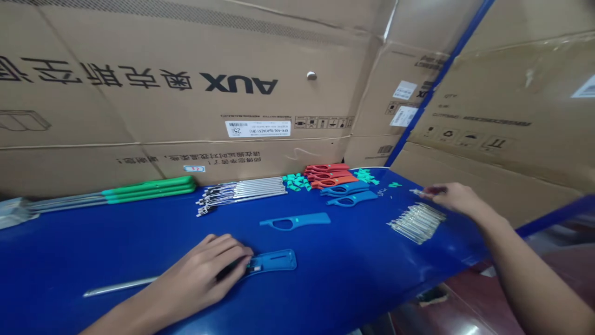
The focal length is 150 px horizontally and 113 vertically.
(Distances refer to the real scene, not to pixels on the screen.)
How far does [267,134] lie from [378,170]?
53.2cm

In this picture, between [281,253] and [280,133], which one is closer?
[281,253]

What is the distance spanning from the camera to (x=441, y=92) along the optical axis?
40.3cm

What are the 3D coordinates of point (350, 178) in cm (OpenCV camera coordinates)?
(14.9, 4.4, 46.1)

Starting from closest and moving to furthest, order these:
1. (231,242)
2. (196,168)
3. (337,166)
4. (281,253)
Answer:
1. (231,242)
2. (281,253)
3. (196,168)
4. (337,166)

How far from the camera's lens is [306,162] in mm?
478

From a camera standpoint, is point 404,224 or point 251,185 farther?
point 251,185

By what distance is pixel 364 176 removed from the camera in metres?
0.513

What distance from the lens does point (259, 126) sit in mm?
346

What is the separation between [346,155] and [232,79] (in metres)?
0.413

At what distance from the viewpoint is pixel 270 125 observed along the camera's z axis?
352 millimetres

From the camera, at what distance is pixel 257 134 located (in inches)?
14.00

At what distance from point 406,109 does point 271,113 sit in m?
0.420

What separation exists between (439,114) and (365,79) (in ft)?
0.837

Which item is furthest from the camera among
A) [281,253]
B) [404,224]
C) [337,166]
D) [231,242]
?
[337,166]

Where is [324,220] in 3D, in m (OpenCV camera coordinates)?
(0.049, 0.155, 0.327)

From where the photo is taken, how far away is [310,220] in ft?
1.064

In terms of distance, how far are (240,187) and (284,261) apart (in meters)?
0.255

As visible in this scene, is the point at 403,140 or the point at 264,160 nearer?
the point at 264,160

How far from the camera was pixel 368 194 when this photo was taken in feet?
1.383

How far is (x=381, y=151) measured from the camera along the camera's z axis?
0.567 metres

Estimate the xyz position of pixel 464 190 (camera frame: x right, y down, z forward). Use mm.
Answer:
(318, 59, 294)

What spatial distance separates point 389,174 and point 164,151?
2.443 feet
